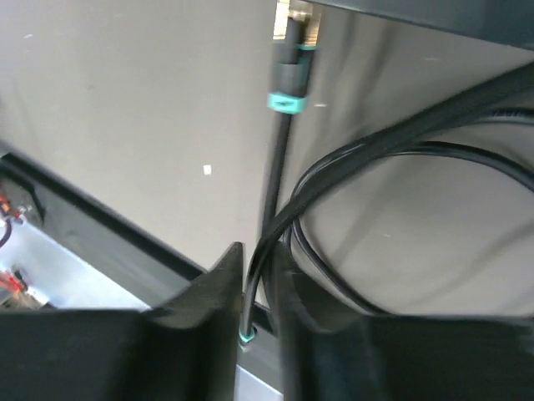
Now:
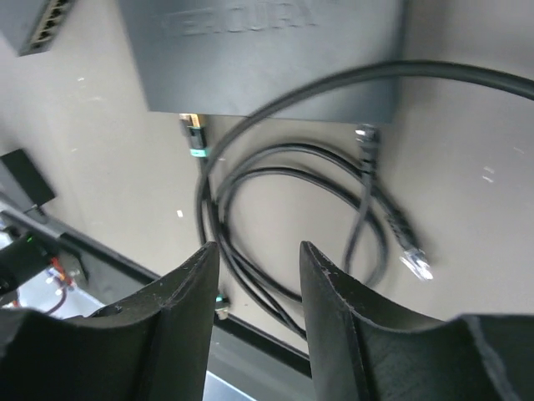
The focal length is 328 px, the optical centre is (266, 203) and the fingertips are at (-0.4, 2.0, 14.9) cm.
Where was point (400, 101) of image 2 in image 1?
out of view
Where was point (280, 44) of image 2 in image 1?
out of view
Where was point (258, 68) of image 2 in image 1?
out of view
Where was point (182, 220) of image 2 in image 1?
[209, 179]
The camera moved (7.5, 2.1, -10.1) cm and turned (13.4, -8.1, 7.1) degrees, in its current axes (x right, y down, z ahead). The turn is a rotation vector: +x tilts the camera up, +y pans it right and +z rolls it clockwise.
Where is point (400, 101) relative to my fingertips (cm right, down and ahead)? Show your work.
In image 1: out of view, so can't triangulate
Depth by eye ≈ 16.7 cm
Right of the camera = (x - centre x) · depth / focal length = (400 - 266) · 16.7 / 328 = 6.8 cm
Down from the camera = (y - centre y) · depth / focal length = (101 - 203) · 16.7 / 328 = -5.2 cm
From the fingertips = (right, down, depth) - fingertips = (6.8, -5.2, 16.7) - (-0.4, 2.0, 14.9) = (7.2, -7.2, 1.8) cm
Would the fingertips close on that exact spot? no
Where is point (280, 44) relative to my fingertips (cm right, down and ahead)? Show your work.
In image 1: out of view, so can't triangulate
Depth by eye ≈ 15.7 cm
Right of the camera = (x - centre x) · depth / focal length = (280 - 266) · 15.7 / 328 = 0.7 cm
Down from the camera = (y - centre y) · depth / focal length = (44 - 203) · 15.7 / 328 = -7.6 cm
From the fingertips = (right, down, depth) - fingertips = (0.7, -7.6, 15.7) - (-0.4, 2.0, 14.9) = (1.1, -9.6, 0.8) cm
Would the fingertips close on that exact spot? no
